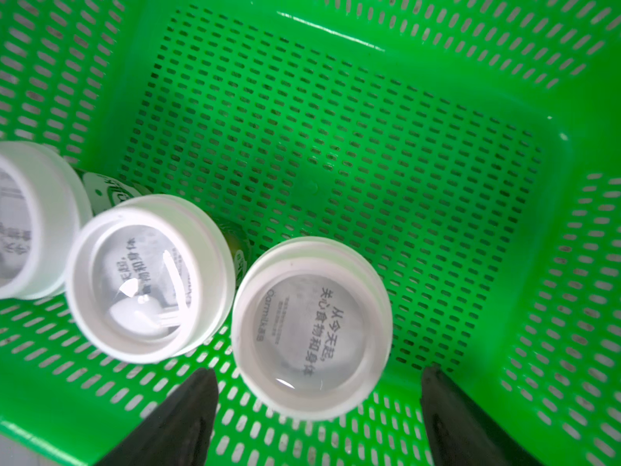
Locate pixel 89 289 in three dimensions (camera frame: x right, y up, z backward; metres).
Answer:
(-0.096, -0.023, -0.117)

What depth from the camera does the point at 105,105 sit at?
18.7 centimetres

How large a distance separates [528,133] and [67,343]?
28.5 cm

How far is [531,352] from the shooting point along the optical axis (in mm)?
154

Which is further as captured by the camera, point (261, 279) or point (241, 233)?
point (241, 233)

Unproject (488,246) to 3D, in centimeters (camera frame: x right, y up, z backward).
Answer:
(12.0, -0.8, -17.1)

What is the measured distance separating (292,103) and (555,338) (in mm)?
209

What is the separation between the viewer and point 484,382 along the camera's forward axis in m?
0.17

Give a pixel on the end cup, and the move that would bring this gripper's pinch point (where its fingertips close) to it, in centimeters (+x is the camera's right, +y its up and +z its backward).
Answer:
[311, 326], offset (-0.3, 1.2, -2.0)

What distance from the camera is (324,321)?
114mm

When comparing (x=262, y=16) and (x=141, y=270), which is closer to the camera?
(x=141, y=270)

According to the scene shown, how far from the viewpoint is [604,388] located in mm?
118

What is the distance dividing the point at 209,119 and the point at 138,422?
0.558 ft

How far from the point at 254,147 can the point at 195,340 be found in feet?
0.40

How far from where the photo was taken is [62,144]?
6.75 inches

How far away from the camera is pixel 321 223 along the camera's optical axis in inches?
7.16

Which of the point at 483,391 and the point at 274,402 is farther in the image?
the point at 483,391

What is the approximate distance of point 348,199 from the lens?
0.595 feet
